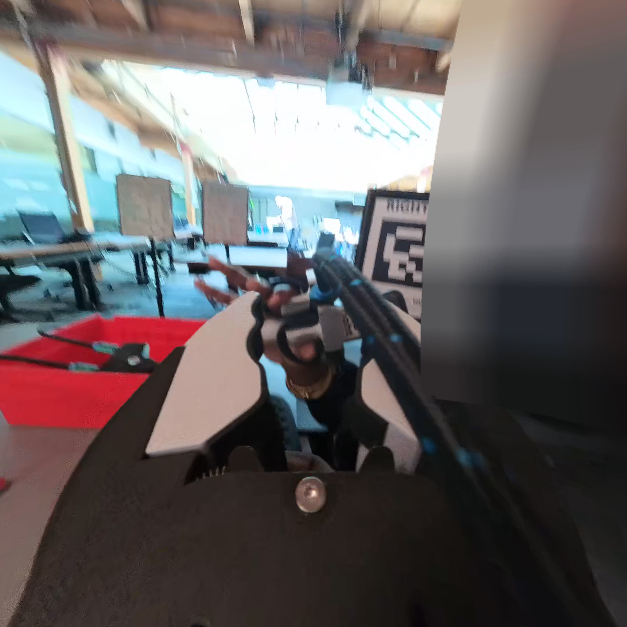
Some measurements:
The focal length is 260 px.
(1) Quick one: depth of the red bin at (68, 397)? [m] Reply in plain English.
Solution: Close to 0.354 m.
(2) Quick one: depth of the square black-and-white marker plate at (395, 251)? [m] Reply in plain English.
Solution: Close to 0.616 m.
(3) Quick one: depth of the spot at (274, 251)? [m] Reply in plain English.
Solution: Close to 2.523 m.
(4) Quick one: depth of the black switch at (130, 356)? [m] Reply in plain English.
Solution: Close to 0.418 m.
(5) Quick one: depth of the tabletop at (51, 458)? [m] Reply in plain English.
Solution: Close to 0.331 m.
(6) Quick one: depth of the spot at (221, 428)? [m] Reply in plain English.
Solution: Close to 0.065 m.
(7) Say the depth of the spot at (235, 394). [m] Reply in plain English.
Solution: It's about 0.074 m away.
